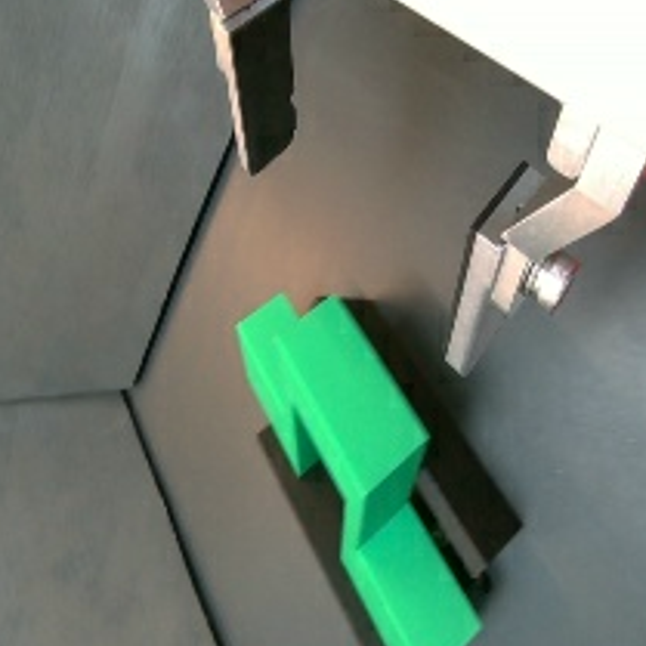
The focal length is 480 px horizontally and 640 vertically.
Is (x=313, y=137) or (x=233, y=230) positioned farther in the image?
(x=233, y=230)

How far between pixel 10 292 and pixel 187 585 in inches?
9.34

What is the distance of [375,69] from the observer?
0.906 ft

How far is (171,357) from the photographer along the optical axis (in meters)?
0.407

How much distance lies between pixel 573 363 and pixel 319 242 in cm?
15.4

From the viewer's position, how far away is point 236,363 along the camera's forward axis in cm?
35.5

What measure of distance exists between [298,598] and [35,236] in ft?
0.965

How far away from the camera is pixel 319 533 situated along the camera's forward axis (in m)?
0.262

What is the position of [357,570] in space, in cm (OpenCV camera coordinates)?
(1.6, 8.9, 23.0)

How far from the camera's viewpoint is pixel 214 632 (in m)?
0.373

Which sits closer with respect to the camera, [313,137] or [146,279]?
[313,137]

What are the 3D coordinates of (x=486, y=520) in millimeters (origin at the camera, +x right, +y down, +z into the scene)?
(71, 65, 207)

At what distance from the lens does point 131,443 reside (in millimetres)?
428

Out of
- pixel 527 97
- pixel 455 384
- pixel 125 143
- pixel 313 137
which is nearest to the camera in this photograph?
pixel 527 97

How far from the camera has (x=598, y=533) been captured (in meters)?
0.205

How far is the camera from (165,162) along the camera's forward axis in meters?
0.358

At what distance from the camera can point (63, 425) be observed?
440mm

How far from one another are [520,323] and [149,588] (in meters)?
0.319

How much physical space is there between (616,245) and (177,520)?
1.157 feet

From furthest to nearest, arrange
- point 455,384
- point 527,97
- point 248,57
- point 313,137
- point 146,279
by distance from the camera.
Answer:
point 146,279 > point 313,137 > point 455,384 > point 527,97 > point 248,57

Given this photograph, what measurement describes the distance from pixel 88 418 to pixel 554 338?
39.5 cm

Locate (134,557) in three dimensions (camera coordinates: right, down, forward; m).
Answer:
(-0.153, 0.143, 0.389)

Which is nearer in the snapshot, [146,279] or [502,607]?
[502,607]
